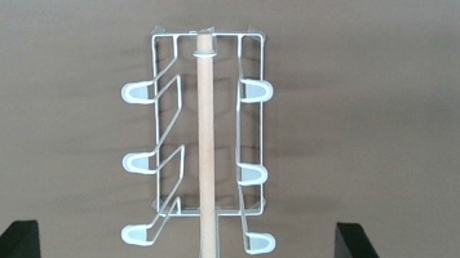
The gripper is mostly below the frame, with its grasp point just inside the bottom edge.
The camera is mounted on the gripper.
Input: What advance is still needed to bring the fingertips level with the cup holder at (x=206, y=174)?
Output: 27.9 centimeters.
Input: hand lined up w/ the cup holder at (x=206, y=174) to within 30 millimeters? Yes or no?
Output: No.
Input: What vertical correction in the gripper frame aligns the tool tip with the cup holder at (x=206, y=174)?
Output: 6.2 centimeters down.
